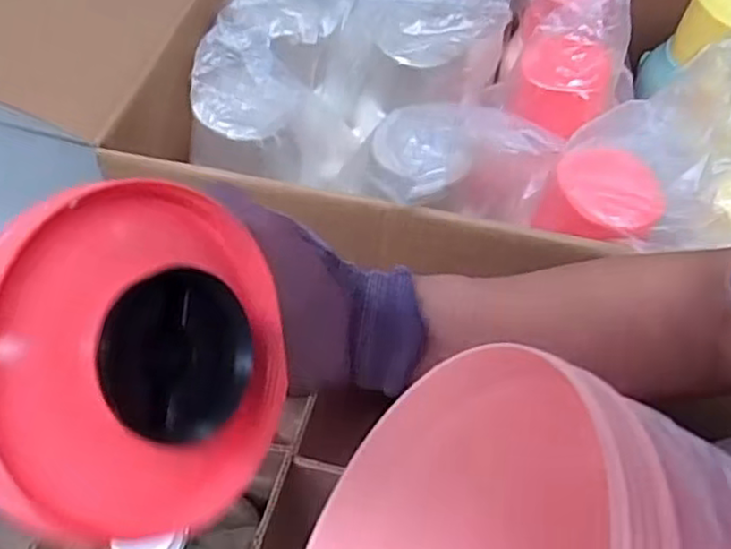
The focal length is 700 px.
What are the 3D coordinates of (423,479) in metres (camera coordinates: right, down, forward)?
(0.024, 0.085, 0.292)

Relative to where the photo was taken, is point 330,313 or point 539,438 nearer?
point 539,438

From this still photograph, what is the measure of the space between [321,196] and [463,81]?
23.7cm

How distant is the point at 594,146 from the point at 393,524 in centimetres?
45.6

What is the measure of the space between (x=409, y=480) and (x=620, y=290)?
160mm

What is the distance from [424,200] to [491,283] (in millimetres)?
186

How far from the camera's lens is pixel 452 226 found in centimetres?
56.9

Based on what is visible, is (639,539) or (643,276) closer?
(639,539)

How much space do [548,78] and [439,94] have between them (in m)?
0.113

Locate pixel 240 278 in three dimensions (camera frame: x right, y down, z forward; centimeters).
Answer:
(-6.1, 0.1, 34.7)

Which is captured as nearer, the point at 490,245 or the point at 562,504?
the point at 562,504

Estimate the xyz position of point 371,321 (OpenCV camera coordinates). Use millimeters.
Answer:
(4, 24, 356)

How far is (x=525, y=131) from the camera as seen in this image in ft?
2.088

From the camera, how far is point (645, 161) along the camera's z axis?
0.613 m

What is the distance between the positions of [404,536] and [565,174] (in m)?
0.410

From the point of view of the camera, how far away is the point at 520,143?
0.635m

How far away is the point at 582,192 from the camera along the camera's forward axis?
58.6 centimetres

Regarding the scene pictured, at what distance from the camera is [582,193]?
0.586m

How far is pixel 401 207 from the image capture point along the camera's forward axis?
1.854ft

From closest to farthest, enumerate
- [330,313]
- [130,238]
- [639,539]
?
[639,539] < [130,238] < [330,313]

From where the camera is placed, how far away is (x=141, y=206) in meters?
0.322

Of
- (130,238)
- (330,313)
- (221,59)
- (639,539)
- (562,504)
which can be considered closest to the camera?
(639,539)

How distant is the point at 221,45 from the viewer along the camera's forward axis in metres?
0.640
